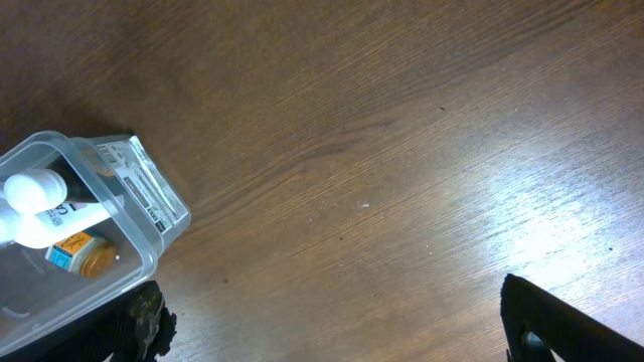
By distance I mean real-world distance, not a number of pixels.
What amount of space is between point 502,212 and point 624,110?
135 millimetres

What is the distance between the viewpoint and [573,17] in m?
0.27

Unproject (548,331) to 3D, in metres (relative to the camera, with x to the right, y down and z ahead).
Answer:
(0.049, 0.032, 0.069)

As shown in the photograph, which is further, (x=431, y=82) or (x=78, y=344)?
(x=431, y=82)

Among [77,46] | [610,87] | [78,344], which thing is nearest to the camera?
[78,344]

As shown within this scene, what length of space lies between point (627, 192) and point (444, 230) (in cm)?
17.2

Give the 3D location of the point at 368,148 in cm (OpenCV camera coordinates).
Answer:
(4.8, -3.0, 31.5)

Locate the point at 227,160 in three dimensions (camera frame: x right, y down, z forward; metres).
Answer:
(-0.092, -0.020, 0.329)

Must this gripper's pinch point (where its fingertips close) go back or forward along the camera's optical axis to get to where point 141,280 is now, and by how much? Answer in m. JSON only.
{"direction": "forward", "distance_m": 0.161}

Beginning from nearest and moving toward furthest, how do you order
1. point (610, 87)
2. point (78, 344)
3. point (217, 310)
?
point (78, 344)
point (610, 87)
point (217, 310)

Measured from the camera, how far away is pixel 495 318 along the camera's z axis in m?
0.09

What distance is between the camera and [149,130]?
0.33 m

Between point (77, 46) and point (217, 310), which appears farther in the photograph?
point (217, 310)

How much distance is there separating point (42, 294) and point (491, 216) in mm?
518

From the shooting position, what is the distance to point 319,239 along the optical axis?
34.4 centimetres

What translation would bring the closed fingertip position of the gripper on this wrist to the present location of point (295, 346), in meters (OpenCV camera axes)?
(-0.028, 0.162, 0.288)

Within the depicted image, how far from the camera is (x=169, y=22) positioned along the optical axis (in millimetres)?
299

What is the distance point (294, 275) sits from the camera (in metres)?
0.36

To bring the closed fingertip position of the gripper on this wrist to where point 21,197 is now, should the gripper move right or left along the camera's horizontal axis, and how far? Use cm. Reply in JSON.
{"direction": "left", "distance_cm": 20.6}

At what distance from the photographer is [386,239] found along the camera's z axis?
0.34 metres

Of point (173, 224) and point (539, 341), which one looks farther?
point (173, 224)

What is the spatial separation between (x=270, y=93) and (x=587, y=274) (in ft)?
1.21

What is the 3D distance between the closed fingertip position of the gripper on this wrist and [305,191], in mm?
238

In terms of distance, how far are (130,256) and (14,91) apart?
0.20m

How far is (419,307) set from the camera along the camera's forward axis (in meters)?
0.36

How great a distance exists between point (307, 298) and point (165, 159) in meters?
0.21

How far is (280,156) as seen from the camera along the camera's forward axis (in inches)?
12.76
